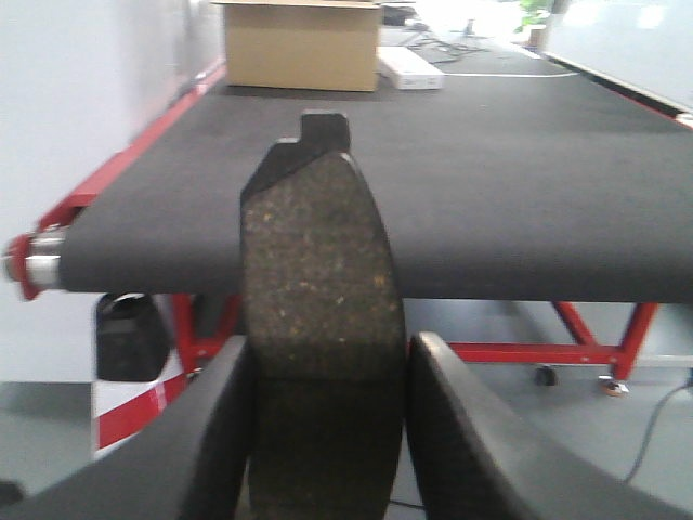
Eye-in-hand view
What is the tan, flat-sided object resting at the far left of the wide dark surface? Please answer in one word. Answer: Box
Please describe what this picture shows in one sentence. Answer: A two-fingered gripper is positioned around an elongated dark object in front of a black conveyor with a red frame, on which a cardboard box and a flat white box rest.
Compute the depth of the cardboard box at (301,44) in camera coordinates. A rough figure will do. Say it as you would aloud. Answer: one hundred fifty-four centimetres
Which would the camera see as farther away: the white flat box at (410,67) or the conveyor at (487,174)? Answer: the white flat box
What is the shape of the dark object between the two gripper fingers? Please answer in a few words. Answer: Elongated, with a narrower top
